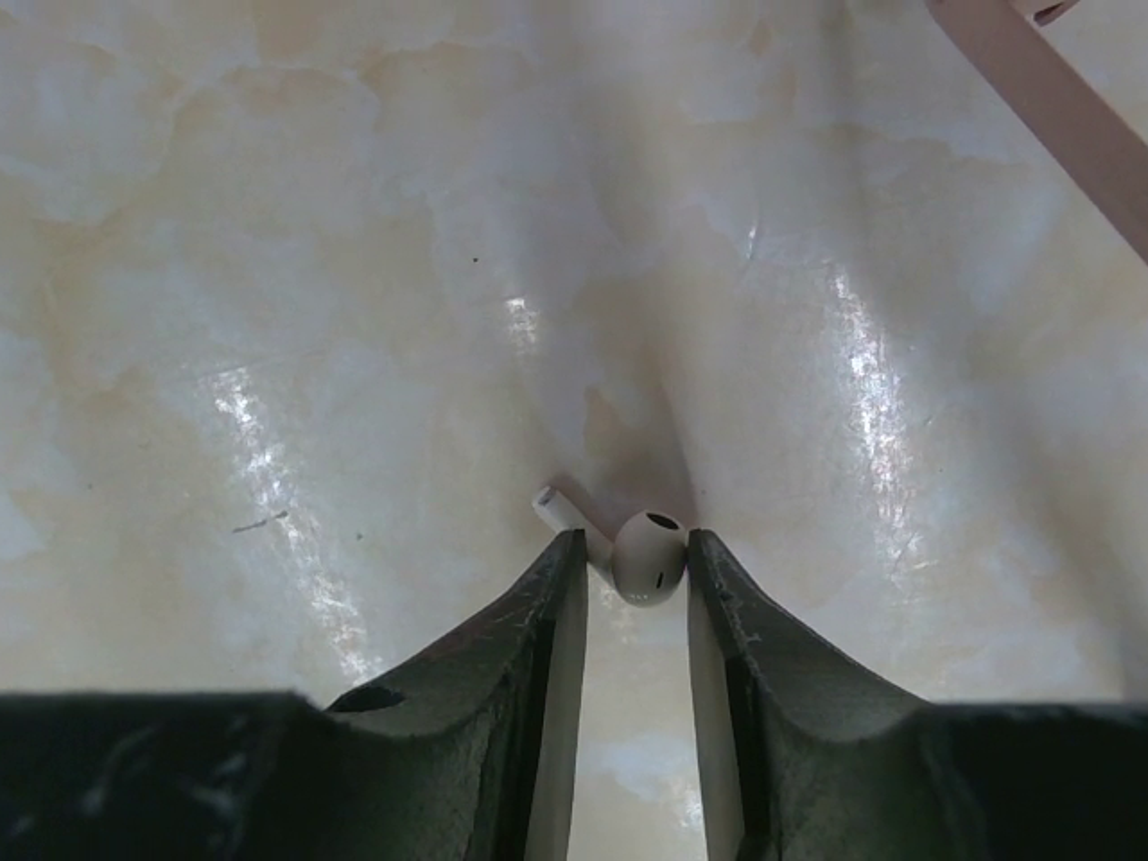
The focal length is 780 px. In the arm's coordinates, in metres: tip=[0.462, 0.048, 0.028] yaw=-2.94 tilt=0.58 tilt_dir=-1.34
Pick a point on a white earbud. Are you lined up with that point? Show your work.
White earbud: pixel (639, 564)
Where the gripper would land: (638, 538)
Gap right in the image ~ 0.000 m
Gap up in the image ~ -0.005 m
Image right, in the arm's axes = (cos(yaw), sin(yaw)) = (cos(-2.94), sin(-2.94)) = (-0.980, -0.200)
Image up, in the arm's axes = (-sin(yaw), cos(yaw)) = (0.200, -0.980)
Move = gap right * image right + gap up * image up = 0.000 * (-0.980, -0.200) + (-0.005) * (0.200, -0.980) = (-0.001, 0.005) m
New position = tip + move = (0.462, 0.048) + (-0.001, 0.005) = (0.461, 0.053) m
Distance to move = sqrt((-0.001)**2 + 0.005**2) = 0.005 m
Lined up (within 0.02 m)? 0.005 < 0.02, so yes
